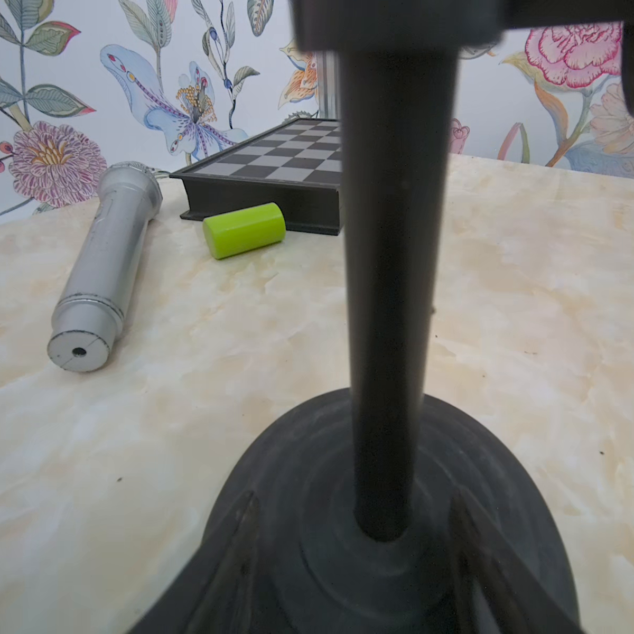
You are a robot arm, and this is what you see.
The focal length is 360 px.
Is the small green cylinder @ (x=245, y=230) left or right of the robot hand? Left.
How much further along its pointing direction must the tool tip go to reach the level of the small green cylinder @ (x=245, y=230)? 205 mm.
